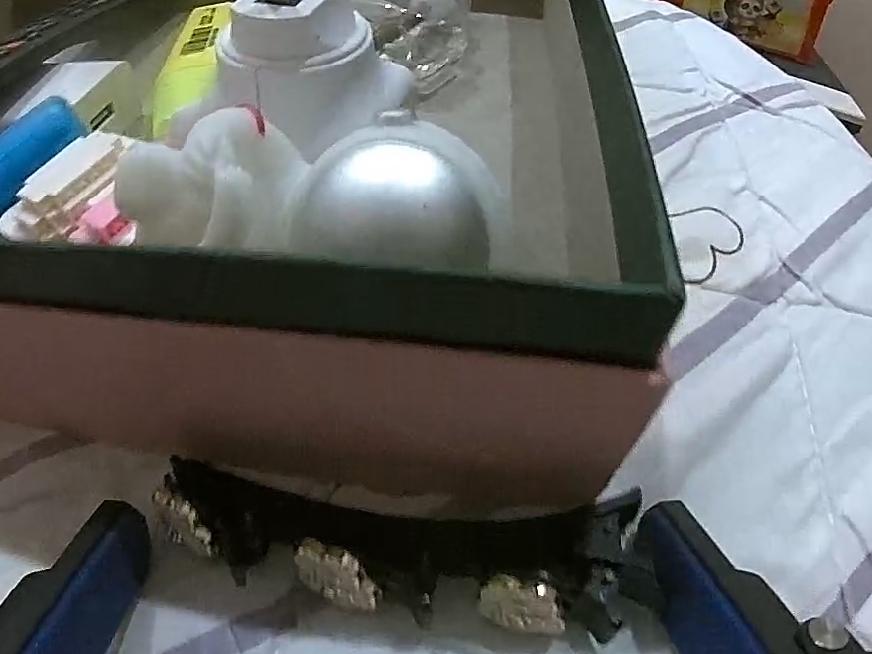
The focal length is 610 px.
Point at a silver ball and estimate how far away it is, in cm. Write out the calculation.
Position in the image: (391, 202)
Edges: (301, 194), (485, 210)
Size in pixels = sqrt((485 - 301)^2 + (210 - 194)^2) = 185 px
Real size: about 3.0 cm
Distance from the camera = focal length * real size / size in pixels = 610 * 3.0 / 185 = 9.9 cm
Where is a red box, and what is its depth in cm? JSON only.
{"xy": [772, 10], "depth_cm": 79.2}
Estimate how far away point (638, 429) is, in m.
0.083
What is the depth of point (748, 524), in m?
0.101
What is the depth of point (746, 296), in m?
0.135
